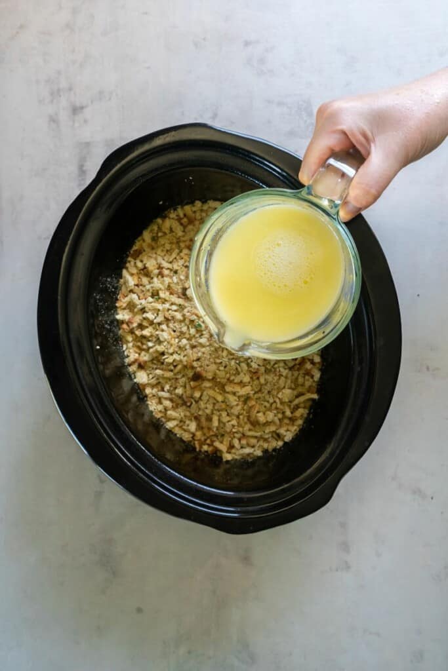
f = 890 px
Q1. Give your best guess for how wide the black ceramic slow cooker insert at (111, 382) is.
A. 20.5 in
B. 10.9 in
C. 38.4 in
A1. B. 10.9 in

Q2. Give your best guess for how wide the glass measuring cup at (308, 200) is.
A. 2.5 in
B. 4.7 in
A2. B. 4.7 in

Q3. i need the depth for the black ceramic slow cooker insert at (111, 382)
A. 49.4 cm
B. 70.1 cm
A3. B. 70.1 cm

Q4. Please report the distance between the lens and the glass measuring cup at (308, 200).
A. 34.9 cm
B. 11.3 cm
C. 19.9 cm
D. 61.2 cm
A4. D. 61.2 cm

